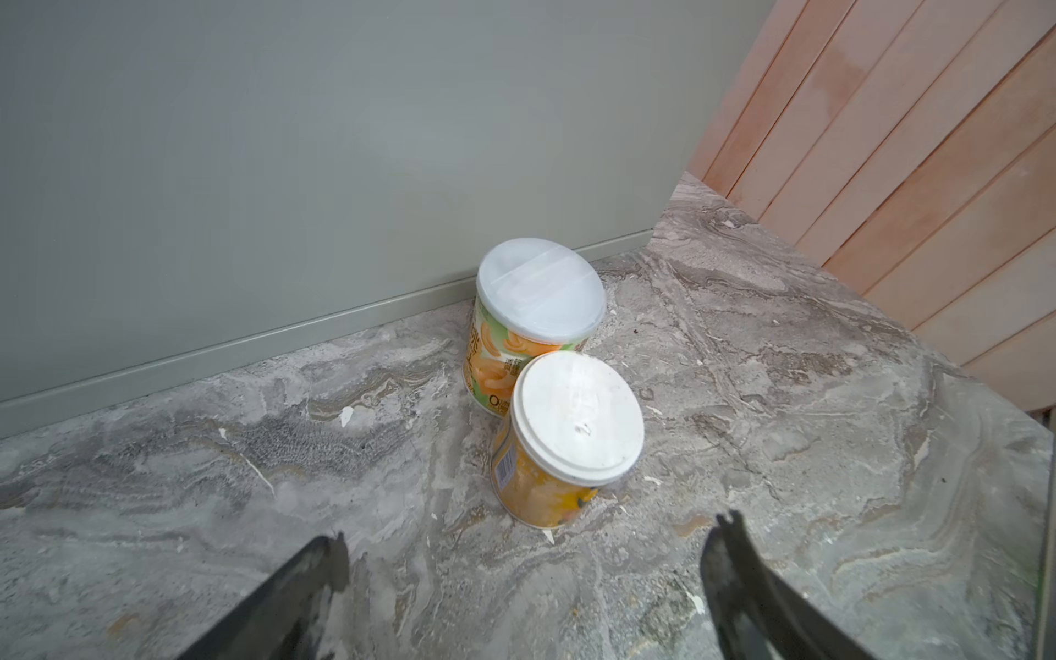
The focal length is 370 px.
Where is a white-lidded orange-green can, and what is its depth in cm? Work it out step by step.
Position in the image: (540, 292)
Edges: (479, 268), (549, 352)
Apparent size = sqrt((549 - 479)^2 + (352 - 268)^2) = 109 px
Real size: about 5.8 cm
Depth = focal length * real size / apparent size = 370 * 5.8 / 109 = 19.7 cm
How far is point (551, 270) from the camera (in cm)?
21.7
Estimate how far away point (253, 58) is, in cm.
14.2
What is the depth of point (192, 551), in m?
0.170
